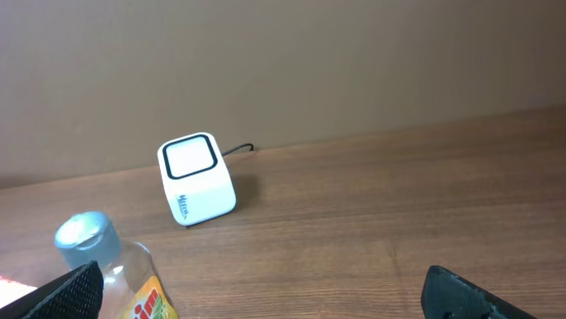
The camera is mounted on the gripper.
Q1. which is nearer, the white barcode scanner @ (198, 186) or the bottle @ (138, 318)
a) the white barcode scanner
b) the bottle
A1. b

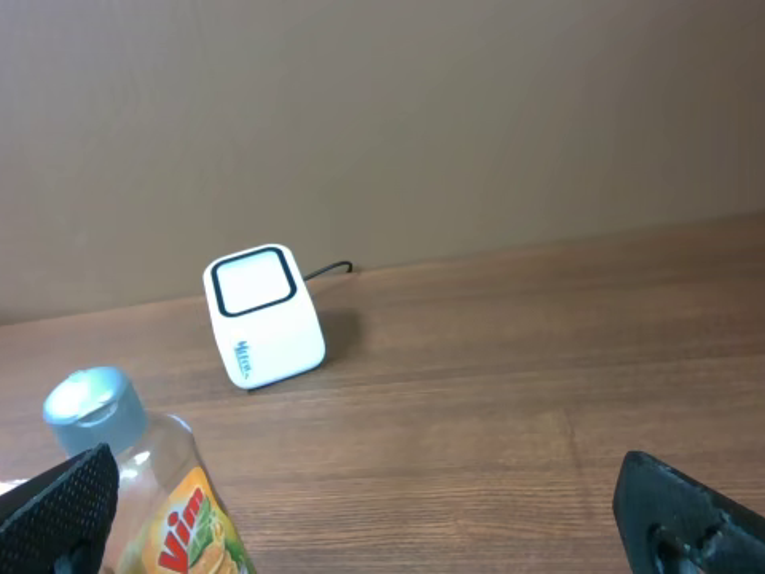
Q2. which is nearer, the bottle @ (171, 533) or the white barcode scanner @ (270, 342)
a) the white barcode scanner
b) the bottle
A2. b

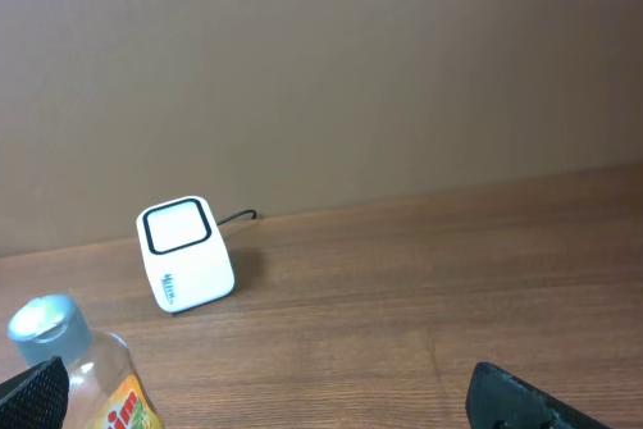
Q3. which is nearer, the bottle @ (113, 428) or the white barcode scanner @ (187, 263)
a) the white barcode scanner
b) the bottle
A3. b

